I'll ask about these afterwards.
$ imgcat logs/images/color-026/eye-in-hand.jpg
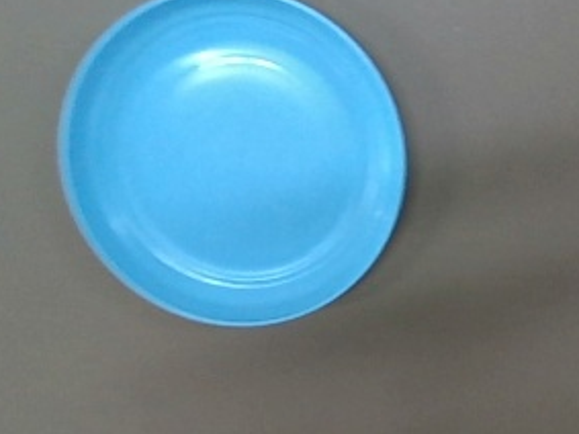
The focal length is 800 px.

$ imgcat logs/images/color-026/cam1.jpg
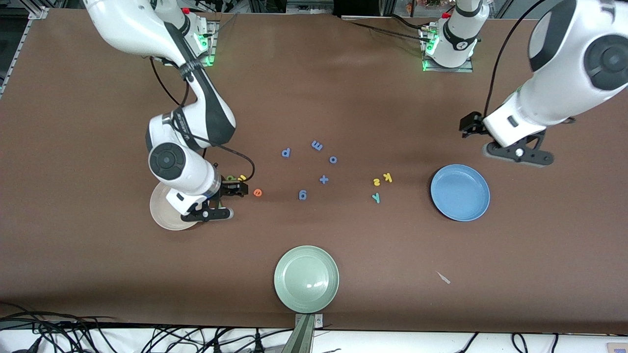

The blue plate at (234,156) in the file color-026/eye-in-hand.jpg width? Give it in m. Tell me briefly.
It measures about 0.197 meters.
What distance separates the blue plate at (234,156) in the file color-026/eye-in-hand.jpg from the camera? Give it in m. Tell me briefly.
I'd estimate 0.472 meters.
